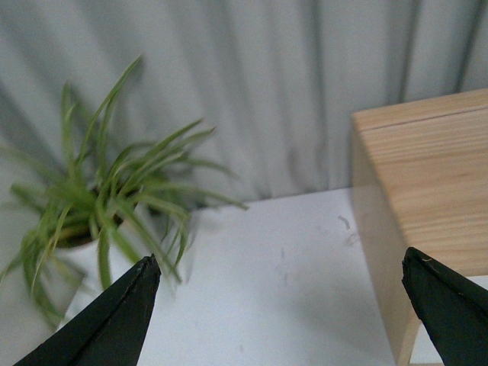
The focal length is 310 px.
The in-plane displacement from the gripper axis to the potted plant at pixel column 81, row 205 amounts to 256 mm left and 186 mm down.
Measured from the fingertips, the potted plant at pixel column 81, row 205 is 443 mm away.
